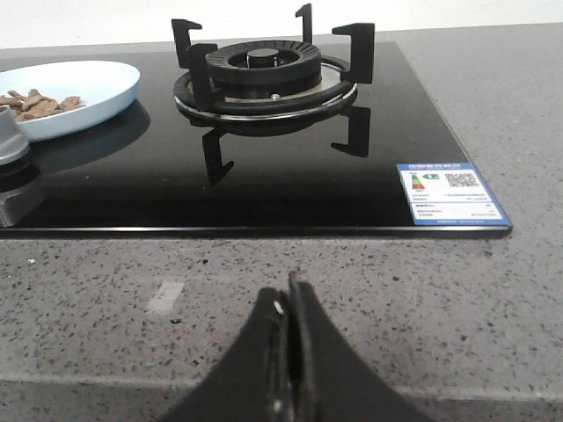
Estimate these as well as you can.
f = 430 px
1. What depth would a depth sensor at the camera report for point <241, 78>?
[A] 0.221 m
[B] 0.376 m
[C] 0.639 m
[D] 0.130 m
[B]
2. Out of point <219, 219> and point <437, 33>, which is closer in?
[A] point <437, 33>
[B] point <219, 219>
[B]
3. I need to know if point <232, 18> is closer than 1 m to the camera.
[A] Yes
[B] No
[A]
4. Along the viewing direction, how far away is point <69, 331>?
[A] 0.183 m
[B] 0.096 m
[A]
5. I'd like the distance from the camera to point <18, 120>.
[A] 0.211 m
[B] 0.347 m
[C] 0.569 m
[B]
6. Give the depth of point <232, 394> relative to the camera.
[A] 0.103 m
[B] 0.155 m
[C] 0.045 m
[D] 0.068 m
[D]
7. What's the straight distance from point <437, 33> over to point <69, 331>?
[A] 0.948 m
[B] 0.602 m
[B]
8. How far is point <232, 394> to point <241, 78>?
[A] 0.586 m
[B] 0.337 m
[C] 0.112 m
[D] 0.194 m
[B]
